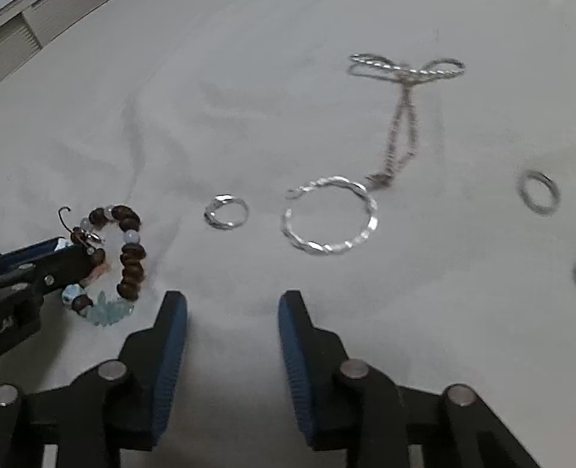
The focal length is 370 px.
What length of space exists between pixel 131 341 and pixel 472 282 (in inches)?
4.42

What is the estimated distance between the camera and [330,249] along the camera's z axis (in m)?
0.14

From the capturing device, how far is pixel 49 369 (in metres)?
0.12

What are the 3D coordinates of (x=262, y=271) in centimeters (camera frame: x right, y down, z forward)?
(-1.0, 1.4, 13.8)

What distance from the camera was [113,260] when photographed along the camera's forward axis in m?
0.15

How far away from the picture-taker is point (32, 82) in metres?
0.40

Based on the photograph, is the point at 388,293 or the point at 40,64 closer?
the point at 388,293

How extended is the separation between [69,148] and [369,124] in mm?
212

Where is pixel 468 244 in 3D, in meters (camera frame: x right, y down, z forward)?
(0.069, 0.005, 0.126)

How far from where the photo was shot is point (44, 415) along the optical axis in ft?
0.20

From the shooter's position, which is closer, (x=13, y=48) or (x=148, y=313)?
(x=148, y=313)

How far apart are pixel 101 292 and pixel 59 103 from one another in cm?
26.6

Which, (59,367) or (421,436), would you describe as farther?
(59,367)

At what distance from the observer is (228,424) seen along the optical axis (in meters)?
0.10

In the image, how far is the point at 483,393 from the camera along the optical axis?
95mm

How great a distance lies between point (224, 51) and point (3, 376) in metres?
0.27

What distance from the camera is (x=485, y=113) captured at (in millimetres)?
166
